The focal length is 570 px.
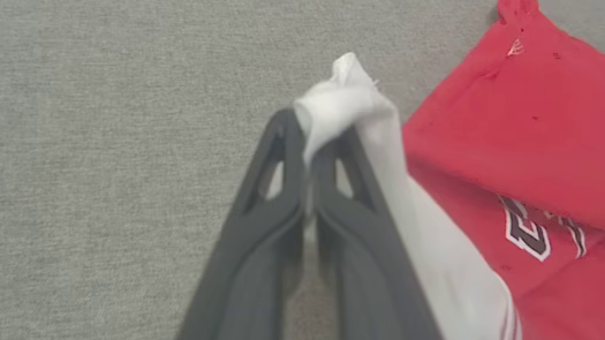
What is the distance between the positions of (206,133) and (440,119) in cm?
13.1

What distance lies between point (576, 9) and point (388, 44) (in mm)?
203

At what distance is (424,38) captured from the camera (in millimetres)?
371

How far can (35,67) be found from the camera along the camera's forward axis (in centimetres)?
28.8

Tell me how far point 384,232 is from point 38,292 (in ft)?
0.621

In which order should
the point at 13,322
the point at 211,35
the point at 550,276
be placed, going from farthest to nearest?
the point at 211,35 > the point at 550,276 > the point at 13,322

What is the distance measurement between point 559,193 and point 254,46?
0.611 ft

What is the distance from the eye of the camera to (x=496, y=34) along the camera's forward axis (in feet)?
1.231

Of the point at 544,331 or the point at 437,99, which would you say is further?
the point at 437,99

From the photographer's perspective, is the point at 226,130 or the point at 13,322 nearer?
the point at 13,322

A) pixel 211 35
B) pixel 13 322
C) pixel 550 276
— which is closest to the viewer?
pixel 13 322

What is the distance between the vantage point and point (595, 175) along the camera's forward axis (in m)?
0.299

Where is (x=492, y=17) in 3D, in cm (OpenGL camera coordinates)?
(14.3, 11.4, -40.6)

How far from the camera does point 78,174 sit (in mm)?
255

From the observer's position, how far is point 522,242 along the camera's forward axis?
0.273 metres

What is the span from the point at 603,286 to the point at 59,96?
282 mm

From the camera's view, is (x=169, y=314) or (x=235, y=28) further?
(x=235, y=28)

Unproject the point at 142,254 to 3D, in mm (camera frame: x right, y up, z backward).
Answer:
(-66, -34, -242)

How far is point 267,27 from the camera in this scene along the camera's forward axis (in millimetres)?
343

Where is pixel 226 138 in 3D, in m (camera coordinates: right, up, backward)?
(-0.038, 0.016, -0.284)

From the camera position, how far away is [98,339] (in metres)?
0.222

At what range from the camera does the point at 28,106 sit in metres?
0.272

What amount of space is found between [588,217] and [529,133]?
0.070 m
